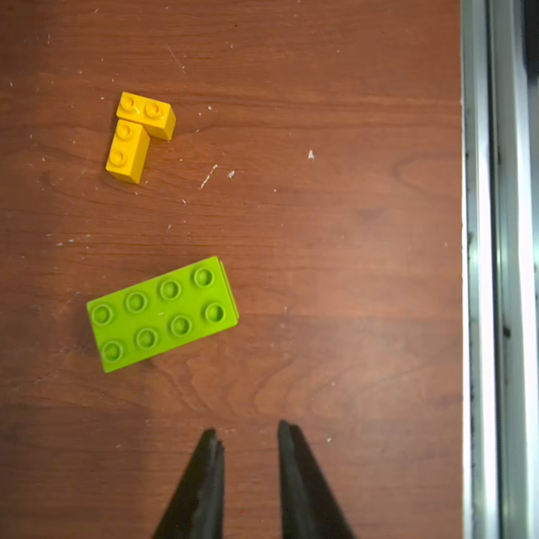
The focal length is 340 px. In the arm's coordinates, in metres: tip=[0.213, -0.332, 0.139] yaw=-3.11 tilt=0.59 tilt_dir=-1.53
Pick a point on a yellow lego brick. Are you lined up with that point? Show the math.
Yellow lego brick: at (151, 112)
Spot straight below the gripper: (255, 353)
Gap right in the image ~ -0.066 m
Gap up in the image ~ 0.143 m
Image right, in the arm's axes = (cos(yaw), sin(yaw)) = (cos(-3.11), sin(-3.11)) = (-1.000, -0.032)
Image up, in the arm's axes = (-sin(yaw), cos(yaw)) = (0.032, -1.000)
Move = gap right * image right + gap up * image up = -0.066 * (-1.000, -0.032) + 0.143 * (0.032, -1.000) = (0.071, -0.141) m
New position = tip + move = (0.213, -0.332) + (0.071, -0.141) = (0.284, -0.473) m
Length of the move = sqrt(0.071**2 + (-0.141)**2) = 0.158 m
Lined up (within 0.02 m)? 0.158 >= 0.02, so no
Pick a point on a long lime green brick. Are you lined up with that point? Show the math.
Long lime green brick: at (175, 308)
Spot straight below the gripper: (255, 353)
Gap right in the image ~ -0.040 m
Gap up in the image ~ 0.030 m
Image right, in the arm's axes = (cos(yaw), sin(yaw)) = (cos(-3.11), sin(-3.11)) = (-1.000, -0.032)
Image up, in the arm's axes = (-sin(yaw), cos(yaw)) = (0.032, -1.000)
Move = gap right * image right + gap up * image up = -0.040 * (-1.000, -0.032) + 0.030 * (0.032, -1.000) = (0.041, -0.029) m
New position = tip + move = (0.213, -0.332) + (0.041, -0.029) = (0.254, -0.361) m
Length of the move = sqrt(0.041**2 + (-0.029)**2) = 0.050 m
Lined up (within 0.02 m)? 0.050 >= 0.02, so no
